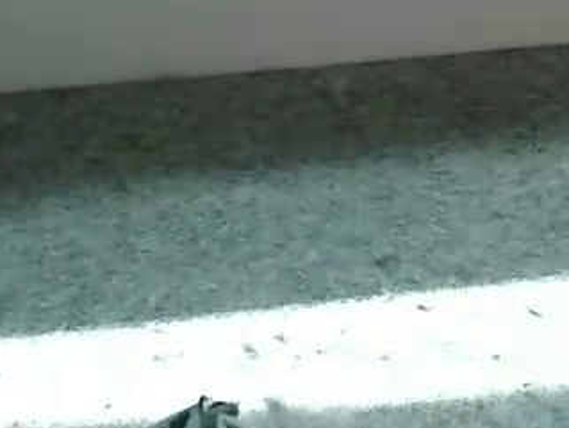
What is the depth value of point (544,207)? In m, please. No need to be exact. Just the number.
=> 0.37
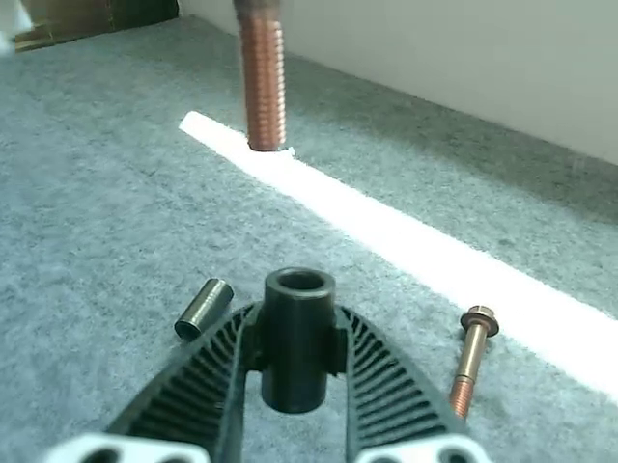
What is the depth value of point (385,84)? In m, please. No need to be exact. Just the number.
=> 0.51
